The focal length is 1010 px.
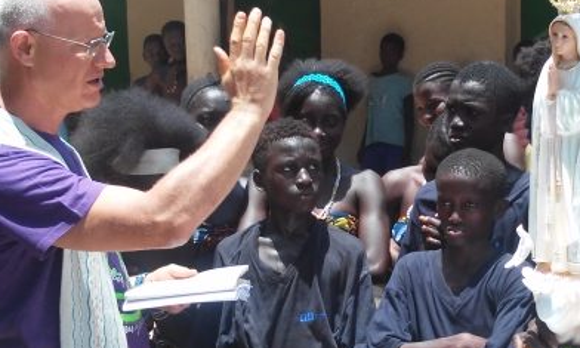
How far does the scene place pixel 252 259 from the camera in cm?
289

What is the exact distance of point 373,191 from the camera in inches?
141

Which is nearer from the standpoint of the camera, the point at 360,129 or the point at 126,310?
the point at 126,310

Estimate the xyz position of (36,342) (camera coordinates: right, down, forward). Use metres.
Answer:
(-0.50, 0.34, 2.04)

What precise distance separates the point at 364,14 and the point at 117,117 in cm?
532

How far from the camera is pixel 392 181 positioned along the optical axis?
3.81 metres

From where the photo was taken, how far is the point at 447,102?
3418 millimetres

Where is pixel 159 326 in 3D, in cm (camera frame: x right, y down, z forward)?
(-38, 44, 294)

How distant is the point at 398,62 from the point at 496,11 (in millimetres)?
879

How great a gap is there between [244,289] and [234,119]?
514 mm

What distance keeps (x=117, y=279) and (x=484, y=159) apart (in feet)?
3.46

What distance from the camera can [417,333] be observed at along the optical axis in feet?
8.90

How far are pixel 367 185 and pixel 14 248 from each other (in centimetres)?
179

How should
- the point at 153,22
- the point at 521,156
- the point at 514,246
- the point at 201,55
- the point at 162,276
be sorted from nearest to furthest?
the point at 162,276, the point at 514,246, the point at 521,156, the point at 201,55, the point at 153,22

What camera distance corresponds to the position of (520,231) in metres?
2.00

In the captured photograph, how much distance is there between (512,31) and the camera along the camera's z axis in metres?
7.60

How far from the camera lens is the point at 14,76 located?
210 cm

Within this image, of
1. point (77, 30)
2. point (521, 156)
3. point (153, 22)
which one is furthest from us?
point (153, 22)

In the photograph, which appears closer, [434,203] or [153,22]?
[434,203]

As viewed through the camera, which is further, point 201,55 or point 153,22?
point 153,22

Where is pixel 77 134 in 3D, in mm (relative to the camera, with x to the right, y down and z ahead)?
(-664, -124, 3228)

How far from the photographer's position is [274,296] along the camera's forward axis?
2840 mm

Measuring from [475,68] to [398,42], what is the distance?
4479 mm
